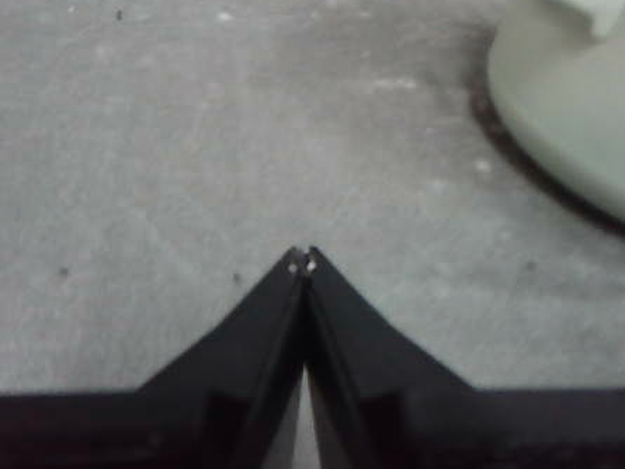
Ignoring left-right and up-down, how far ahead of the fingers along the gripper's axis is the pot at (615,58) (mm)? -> Roughly 182 mm ahead of the tips.
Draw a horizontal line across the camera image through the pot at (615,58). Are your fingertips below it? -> Yes.
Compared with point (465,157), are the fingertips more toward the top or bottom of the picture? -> The fingertips are nearer the bottom of the picture than point (465,157).
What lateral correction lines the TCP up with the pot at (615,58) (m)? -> Roughly 0.148 m to the right.
